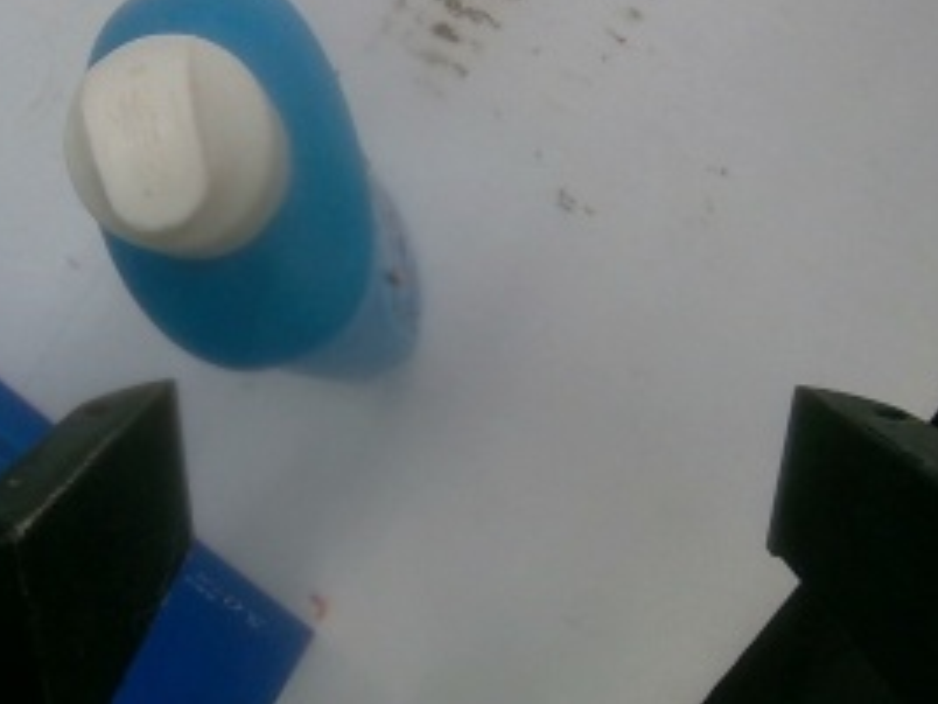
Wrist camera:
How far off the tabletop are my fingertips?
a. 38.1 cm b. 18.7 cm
b.
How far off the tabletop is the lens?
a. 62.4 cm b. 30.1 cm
b.
